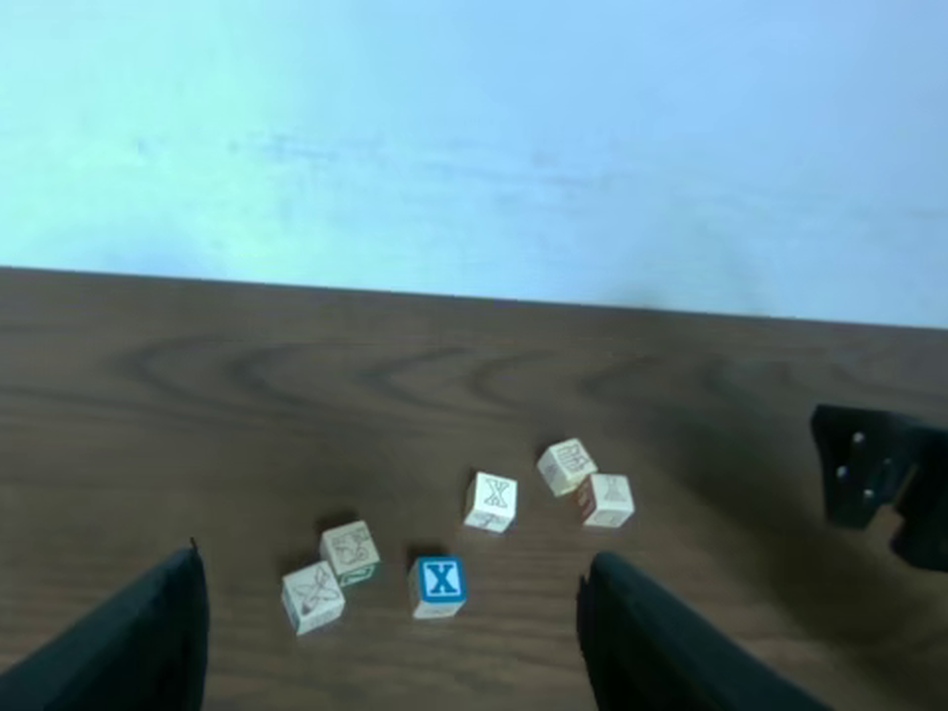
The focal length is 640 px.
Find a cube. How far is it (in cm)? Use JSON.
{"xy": [437, 575], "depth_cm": 41.9}
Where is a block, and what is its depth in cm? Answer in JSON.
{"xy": [348, 552], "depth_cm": 41.6}
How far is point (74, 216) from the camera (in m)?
0.515
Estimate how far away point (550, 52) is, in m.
0.447
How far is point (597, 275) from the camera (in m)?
0.627
